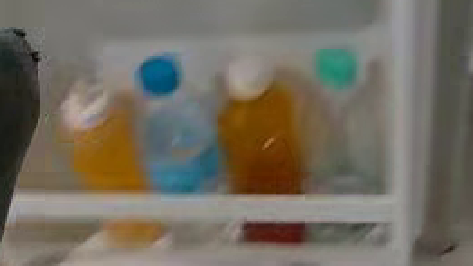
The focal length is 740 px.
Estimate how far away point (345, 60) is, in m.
0.518
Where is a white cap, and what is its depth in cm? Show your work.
Location: (248, 73)
Edge pixels: (226, 77), (273, 77)
Size in the image = 273 - 226 = 47 px
Actual size: about 3.5 cm
Depth = focal length * actual size / size in the image = 740 * 3.5 / 47 = 55.1 cm
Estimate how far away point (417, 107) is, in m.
0.492
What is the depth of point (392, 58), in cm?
48.6
